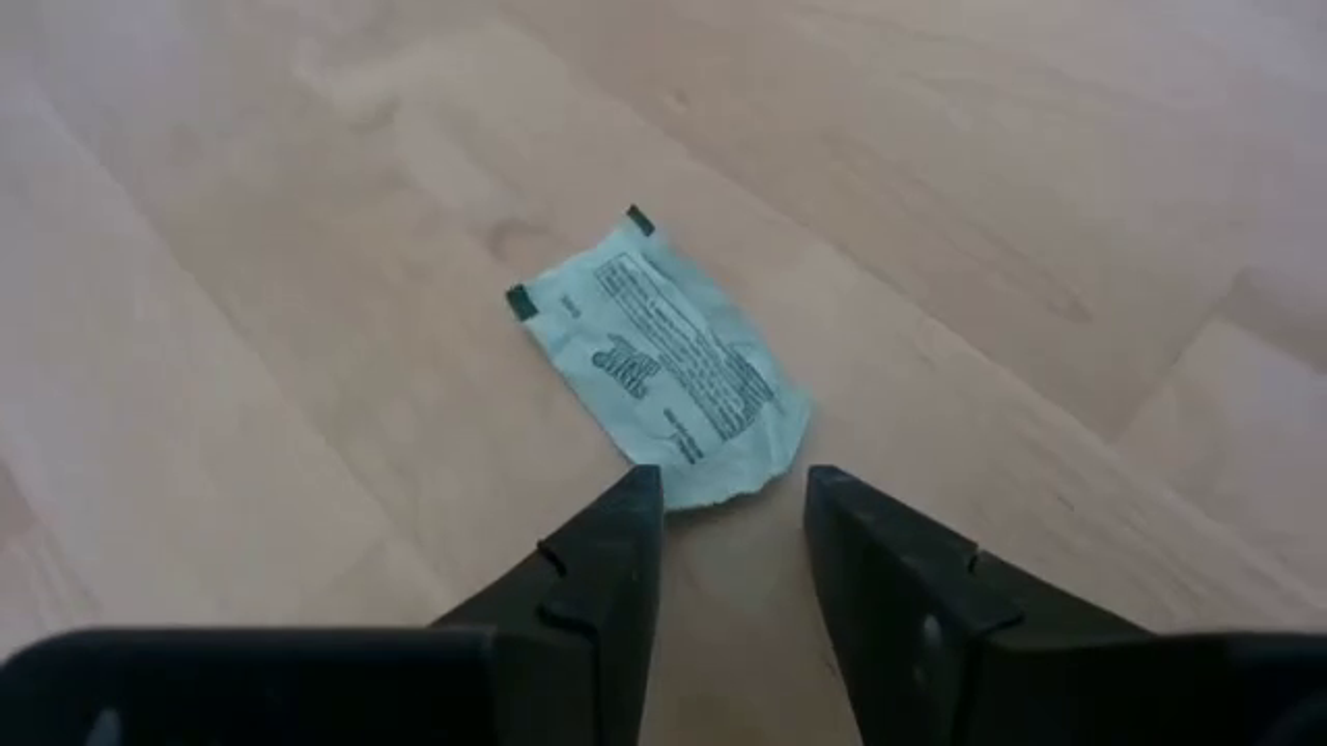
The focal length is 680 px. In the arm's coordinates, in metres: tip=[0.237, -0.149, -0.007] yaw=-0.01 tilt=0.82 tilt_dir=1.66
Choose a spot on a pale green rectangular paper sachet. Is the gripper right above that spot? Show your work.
Pale green rectangular paper sachet: pixel (664, 363)
Going straight down, the gripper lands at: (732, 496)
Error right in the picture ≈ -0.011 m
Error up in the picture ≈ 0.024 m
Picture right, in the arm's axes = (cos(yaw), sin(yaw)) = (cos(-0.01), sin(-0.01)) = (1.000, -0.010)
Picture up, in the arm's axes = (-sin(yaw), cos(yaw)) = (0.010, 1.000)
Move = error right × picture right + error up × picture up = -0.011 × (1.000, -0.010) + 0.024 × (0.010, 1.000) = (-0.011, 0.024) m
Target = tip + move = (0.237, -0.149) + (-0.011, 0.024) = (0.226, -0.125) m
Length of the move = √((-0.011)² + 0.024²) = 0.026 m
Lined up (within 0.02 m)? 0.026 ≥ 0.02, so no
